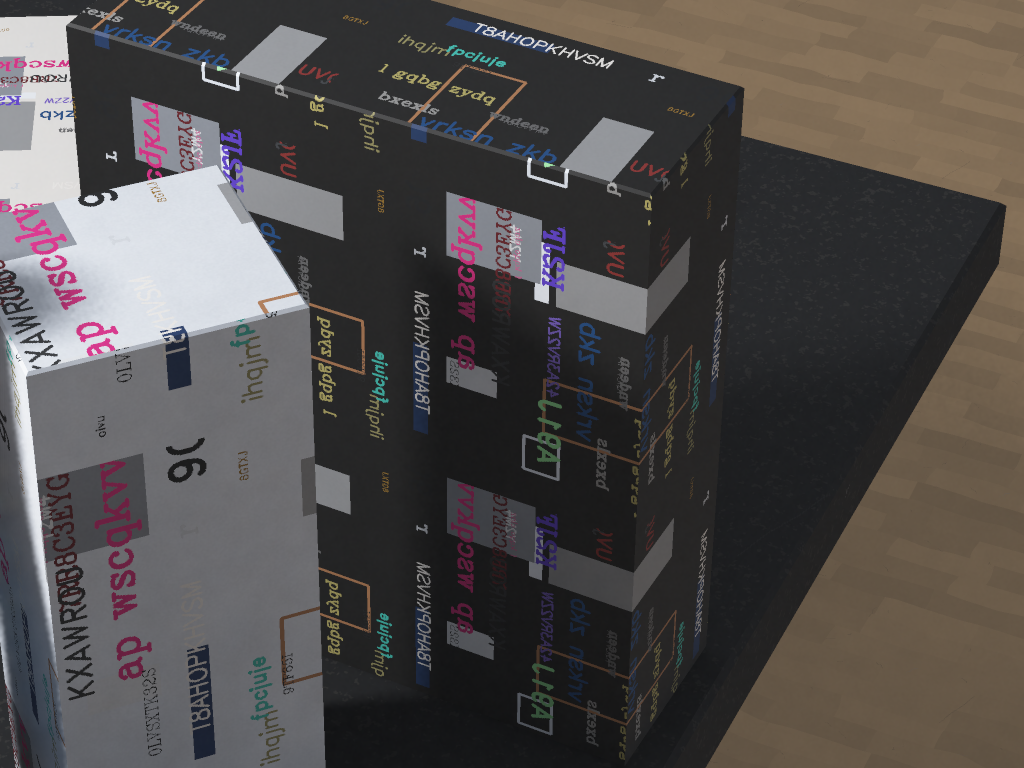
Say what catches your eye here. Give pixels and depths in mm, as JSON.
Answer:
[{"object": "box", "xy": [470, 325], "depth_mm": 831}]

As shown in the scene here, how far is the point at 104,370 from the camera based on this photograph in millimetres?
736

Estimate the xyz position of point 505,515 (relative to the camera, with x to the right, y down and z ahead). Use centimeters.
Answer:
(-0.2, 3.6, 86.5)

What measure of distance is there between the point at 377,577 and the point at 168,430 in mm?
163

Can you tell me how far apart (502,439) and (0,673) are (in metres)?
0.184

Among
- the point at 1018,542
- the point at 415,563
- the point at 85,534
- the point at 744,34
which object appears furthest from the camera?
the point at 744,34

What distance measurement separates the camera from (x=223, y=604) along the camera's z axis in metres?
0.795

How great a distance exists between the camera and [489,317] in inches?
32.53

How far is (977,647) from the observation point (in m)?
1.874

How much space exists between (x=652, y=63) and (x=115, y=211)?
0.150 m

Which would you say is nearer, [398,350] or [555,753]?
[398,350]

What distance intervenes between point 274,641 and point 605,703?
0.121 meters

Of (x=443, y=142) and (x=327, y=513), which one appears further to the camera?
(x=327, y=513)

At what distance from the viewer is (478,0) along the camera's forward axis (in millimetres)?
2456

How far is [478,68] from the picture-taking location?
82.3 centimetres

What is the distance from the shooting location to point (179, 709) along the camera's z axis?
81.1 cm

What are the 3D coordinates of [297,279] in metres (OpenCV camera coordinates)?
(-0.059, -0.029, 0.852)

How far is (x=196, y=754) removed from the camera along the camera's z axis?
0.823 m
